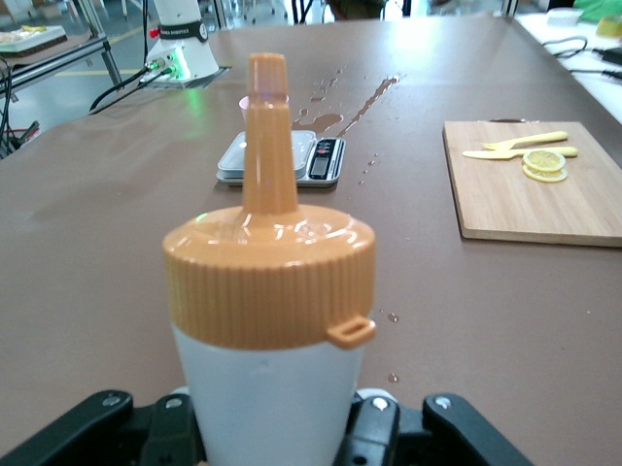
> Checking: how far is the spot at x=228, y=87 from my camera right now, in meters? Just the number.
1.017
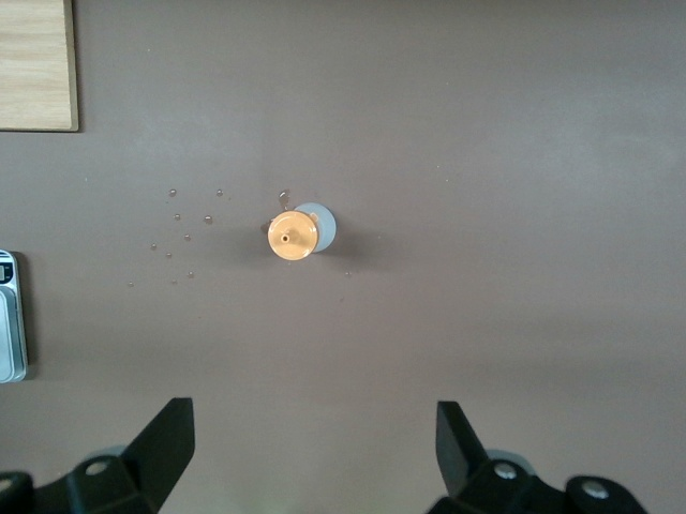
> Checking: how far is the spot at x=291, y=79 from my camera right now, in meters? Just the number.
0.575
